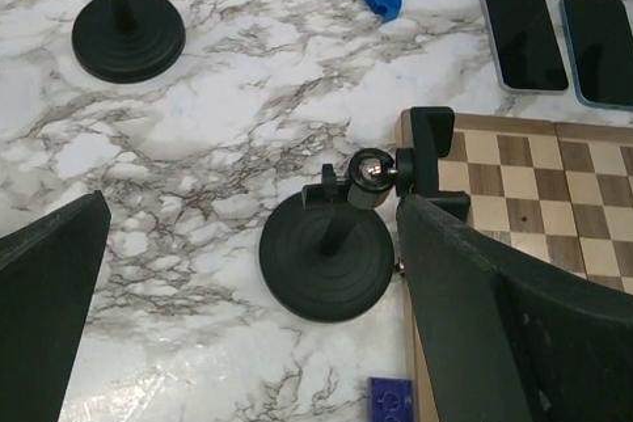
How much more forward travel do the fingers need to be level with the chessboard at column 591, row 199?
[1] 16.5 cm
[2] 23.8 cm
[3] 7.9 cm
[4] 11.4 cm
[1]
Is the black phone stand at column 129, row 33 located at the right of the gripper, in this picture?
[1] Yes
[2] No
[2]
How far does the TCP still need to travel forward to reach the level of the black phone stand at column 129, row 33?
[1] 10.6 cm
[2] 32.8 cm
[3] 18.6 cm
[2]
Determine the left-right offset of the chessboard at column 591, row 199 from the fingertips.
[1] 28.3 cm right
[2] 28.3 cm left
[1]
